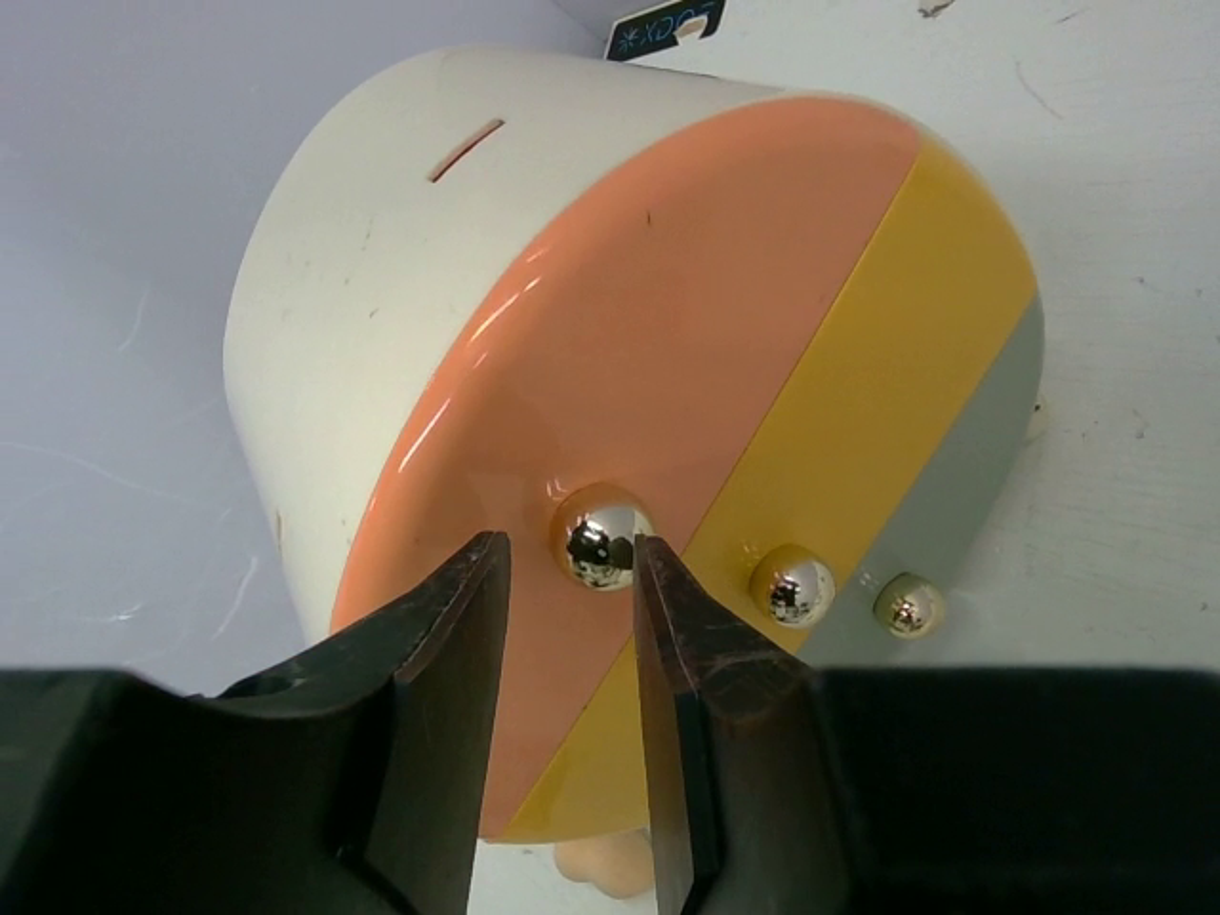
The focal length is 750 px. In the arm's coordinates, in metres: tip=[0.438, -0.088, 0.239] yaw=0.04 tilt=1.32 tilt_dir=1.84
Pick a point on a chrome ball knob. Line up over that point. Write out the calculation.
Chrome ball knob: pixel (603, 536)
Going straight down, the gripper lands at: (600, 556)
Gap right in the image ≈ 0.000 m
Gap up in the image ≈ 0.005 m
Image right, in the arm's axes = (cos(yaw), sin(yaw)) = (cos(0.04), sin(0.04)) = (0.999, 0.040)
Image up, in the arm's axes = (-sin(yaw), cos(yaw)) = (-0.040, 0.999)
Move = gap right · image right + gap up · image up = 0.000 · (0.999, 0.040) + 0.005 · (-0.040, 0.999) = (0.000, 0.005) m
Target = tip + move = (0.438, -0.088) + (0.000, 0.005) = (0.438, -0.083) m
Distance to move = √(0.000² + 0.005²) = 0.005 m
Lined up before the move (within 0.02 m)? 0.005 < 0.02, so yes
